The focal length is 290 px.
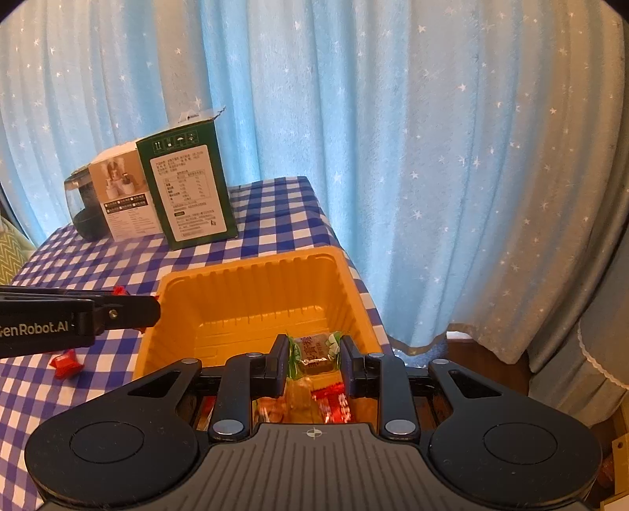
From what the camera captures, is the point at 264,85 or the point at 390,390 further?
the point at 264,85

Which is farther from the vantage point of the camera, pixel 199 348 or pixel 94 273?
pixel 94 273

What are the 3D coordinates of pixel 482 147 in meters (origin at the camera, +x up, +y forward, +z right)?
(0.313, 0.605, 0.424)

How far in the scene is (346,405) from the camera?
9.25 inches

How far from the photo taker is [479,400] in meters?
0.061

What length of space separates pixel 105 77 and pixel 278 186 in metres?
0.640

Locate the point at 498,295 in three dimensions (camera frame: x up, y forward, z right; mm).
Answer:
(-86, 953, 697)

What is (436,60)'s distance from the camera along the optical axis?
0.483 metres

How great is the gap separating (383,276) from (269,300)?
0.632 meters

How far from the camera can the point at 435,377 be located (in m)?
0.079

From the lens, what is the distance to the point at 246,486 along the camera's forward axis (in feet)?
0.133

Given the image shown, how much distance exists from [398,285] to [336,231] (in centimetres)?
26.7

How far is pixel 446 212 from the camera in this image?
28.00 inches

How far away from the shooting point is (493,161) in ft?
2.070

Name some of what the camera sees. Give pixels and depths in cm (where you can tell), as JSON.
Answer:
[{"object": "star-print blue curtain", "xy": [393, 137], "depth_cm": 63.8}, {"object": "clear green-ended wrapper", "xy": [315, 348]}]

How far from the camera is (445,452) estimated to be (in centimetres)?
4.7

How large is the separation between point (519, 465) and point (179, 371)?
3.68 inches

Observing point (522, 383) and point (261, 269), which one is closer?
point (261, 269)
